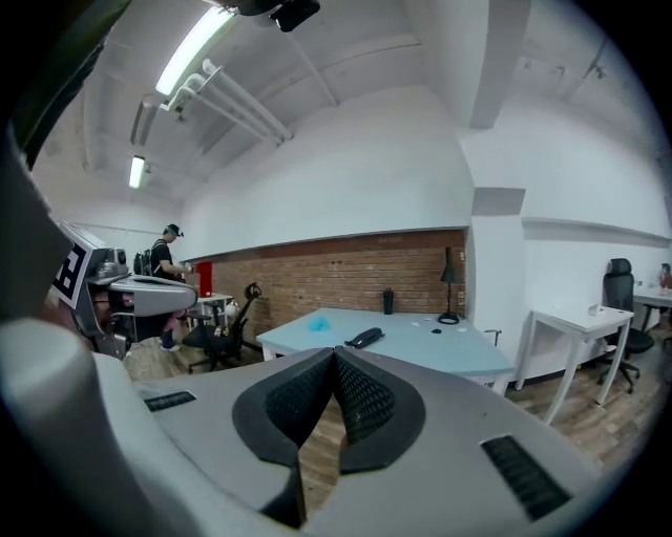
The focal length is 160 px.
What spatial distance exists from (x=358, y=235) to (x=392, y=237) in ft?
0.938

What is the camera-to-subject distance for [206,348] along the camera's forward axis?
1.165 m

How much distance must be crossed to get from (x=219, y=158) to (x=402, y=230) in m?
3.120

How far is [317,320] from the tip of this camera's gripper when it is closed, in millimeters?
913

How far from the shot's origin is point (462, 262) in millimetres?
1058

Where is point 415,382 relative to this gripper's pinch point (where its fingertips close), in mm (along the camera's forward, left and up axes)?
(-51, -41, 4)

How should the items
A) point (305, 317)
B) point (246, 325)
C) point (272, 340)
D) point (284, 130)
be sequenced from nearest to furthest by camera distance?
1. point (272, 340)
2. point (305, 317)
3. point (284, 130)
4. point (246, 325)

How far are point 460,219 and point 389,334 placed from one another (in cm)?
94.2

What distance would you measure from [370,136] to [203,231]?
3.066 meters

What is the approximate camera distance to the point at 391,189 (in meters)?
1.145

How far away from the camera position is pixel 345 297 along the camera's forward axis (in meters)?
1.435

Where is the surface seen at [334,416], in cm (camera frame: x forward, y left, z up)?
(100.3, 1.5, -118.6)

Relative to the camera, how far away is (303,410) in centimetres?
6.8

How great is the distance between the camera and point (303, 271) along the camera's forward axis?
5.314 ft

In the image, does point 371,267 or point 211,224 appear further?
point 211,224

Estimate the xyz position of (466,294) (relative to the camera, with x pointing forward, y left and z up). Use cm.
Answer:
(102.0, -100.9, -19.1)

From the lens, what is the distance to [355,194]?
1265mm

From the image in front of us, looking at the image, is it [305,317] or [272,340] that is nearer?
[272,340]

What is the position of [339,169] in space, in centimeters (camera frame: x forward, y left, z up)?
(132.7, -3.1, 93.0)

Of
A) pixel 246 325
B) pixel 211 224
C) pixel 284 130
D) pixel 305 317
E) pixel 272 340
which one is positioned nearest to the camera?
pixel 272 340

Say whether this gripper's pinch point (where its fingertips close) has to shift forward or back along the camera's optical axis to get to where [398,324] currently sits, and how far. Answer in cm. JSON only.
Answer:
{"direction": "forward", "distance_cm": 85.9}

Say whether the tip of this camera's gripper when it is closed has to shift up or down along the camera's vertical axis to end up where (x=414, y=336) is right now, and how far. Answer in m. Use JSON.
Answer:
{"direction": "down", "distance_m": 0.307}

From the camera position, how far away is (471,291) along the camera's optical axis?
0.928m

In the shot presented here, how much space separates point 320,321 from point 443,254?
106.1 centimetres

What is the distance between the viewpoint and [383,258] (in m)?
1.307

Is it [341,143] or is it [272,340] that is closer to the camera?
[272,340]

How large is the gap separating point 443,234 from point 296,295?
59.01 inches
